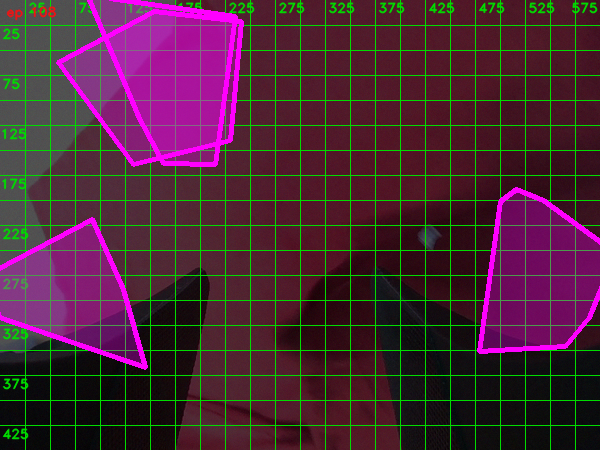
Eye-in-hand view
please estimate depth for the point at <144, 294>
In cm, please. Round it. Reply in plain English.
That's 34 centimeters.
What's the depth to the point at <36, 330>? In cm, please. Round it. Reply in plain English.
Around 61 centimeters.
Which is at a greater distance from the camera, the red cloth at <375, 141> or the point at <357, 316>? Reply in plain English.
The point at <357, 316> sits farther back.
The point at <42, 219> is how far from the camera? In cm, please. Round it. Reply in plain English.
Estimated at 47 centimeters.
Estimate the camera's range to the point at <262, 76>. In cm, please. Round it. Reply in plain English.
Estimated at 20 centimeters.
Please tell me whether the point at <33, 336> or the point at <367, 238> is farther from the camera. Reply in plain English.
The point at <33, 336>, I'd say.
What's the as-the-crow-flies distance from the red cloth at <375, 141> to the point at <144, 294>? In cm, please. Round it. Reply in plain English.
About 27 centimeters.
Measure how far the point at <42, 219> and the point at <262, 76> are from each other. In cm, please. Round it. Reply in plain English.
That's roughly 42 centimeters.
